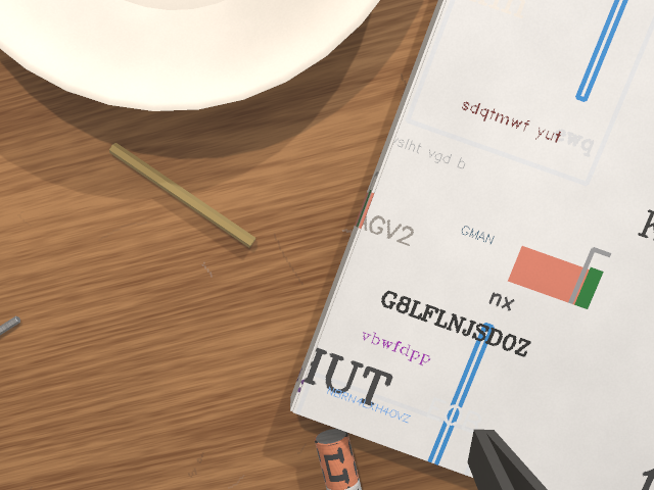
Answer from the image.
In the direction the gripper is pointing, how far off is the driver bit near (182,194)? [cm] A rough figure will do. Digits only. 15
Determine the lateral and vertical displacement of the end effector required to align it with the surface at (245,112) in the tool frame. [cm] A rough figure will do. right 0 / up 2
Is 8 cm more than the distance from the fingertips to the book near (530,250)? No.
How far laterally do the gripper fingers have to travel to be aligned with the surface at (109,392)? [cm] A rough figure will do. left 6
